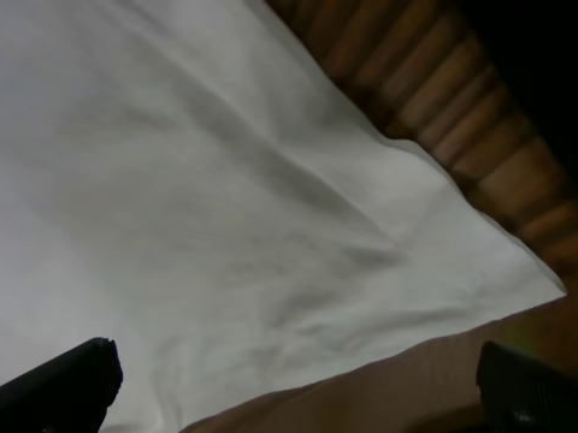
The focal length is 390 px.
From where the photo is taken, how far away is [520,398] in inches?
3.04

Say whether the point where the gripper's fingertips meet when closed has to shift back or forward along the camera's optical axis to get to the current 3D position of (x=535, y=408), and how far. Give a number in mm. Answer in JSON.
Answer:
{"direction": "back", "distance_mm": 22}

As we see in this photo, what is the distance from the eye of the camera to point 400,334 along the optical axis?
165 mm

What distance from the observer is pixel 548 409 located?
0.069 meters

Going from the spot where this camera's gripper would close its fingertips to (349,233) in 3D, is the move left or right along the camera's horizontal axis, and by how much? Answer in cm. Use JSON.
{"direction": "right", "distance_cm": 1.8}

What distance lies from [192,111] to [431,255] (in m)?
0.089

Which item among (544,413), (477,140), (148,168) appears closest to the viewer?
(544,413)

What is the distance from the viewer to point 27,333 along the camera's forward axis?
0.809 feet

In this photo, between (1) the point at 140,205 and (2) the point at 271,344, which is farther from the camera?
(2) the point at 271,344

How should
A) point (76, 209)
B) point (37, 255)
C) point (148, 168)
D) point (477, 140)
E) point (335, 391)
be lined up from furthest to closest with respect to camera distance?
point (335, 391), point (37, 255), point (76, 209), point (148, 168), point (477, 140)

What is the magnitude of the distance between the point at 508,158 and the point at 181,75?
0.090m

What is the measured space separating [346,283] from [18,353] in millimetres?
251

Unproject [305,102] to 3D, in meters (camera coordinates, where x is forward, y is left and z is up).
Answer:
(0.104, -0.004, 0.030)

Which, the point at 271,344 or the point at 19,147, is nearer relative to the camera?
the point at 19,147

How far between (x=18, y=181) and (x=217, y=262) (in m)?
0.081

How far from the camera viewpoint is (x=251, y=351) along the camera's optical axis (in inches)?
7.93

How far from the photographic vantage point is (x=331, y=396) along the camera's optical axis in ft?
0.722

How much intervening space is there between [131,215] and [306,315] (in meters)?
0.082

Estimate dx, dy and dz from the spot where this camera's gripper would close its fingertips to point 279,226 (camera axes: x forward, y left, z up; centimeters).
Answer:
(4.2, 0.5, 3.1)

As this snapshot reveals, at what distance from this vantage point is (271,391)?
22.9 cm

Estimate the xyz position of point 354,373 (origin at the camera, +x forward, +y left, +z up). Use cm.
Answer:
(19.7, -3.3, -8.0)

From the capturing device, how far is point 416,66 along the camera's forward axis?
3.61 inches

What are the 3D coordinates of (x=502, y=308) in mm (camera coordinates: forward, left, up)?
(141, -79, -34)

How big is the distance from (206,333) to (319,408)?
89 millimetres

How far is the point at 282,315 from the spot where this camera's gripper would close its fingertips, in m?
0.079

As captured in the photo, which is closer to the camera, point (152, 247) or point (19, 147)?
point (19, 147)

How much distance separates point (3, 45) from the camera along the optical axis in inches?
4.36
